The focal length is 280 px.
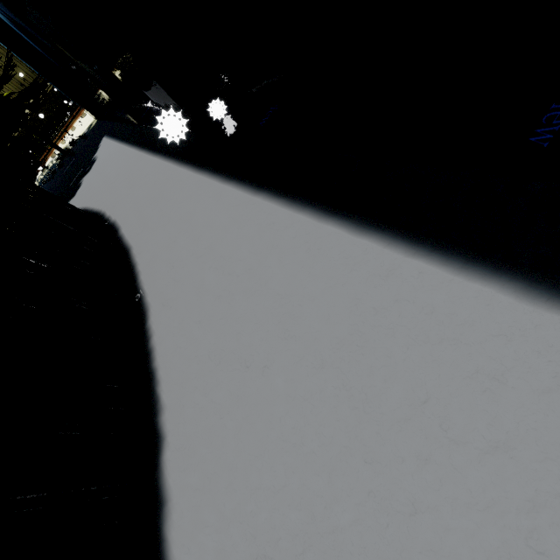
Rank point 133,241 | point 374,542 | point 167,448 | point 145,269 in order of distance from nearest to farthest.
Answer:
point 374,542 → point 167,448 → point 145,269 → point 133,241

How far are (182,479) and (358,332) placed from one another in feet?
4.84

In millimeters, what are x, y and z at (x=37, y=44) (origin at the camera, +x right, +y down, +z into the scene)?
(-7188, -6981, 8289)

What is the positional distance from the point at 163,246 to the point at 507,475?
3.38 m

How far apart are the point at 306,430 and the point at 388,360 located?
576mm

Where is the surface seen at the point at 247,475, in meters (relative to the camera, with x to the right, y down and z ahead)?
(-0.18, 1.10, 1.58)

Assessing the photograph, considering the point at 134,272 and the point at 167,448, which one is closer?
the point at 167,448

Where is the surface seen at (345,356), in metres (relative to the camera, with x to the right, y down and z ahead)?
(0.36, 0.42, 1.53)

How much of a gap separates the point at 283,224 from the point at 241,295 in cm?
66

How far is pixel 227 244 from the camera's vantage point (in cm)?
260

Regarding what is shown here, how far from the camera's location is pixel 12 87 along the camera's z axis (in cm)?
1398

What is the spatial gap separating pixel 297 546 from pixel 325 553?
137 mm

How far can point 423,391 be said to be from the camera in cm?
127

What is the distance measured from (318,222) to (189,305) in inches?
54.0

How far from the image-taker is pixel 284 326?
184 cm

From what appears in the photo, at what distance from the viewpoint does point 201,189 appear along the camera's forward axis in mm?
3383

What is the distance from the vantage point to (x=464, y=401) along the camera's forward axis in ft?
3.87

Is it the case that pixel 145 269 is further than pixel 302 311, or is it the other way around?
pixel 145 269

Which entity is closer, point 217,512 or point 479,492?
point 479,492

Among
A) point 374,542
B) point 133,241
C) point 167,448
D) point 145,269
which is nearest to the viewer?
point 374,542

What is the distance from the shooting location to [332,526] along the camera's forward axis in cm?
125

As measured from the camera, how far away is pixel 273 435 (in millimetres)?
1601

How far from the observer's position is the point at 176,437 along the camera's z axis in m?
1.98
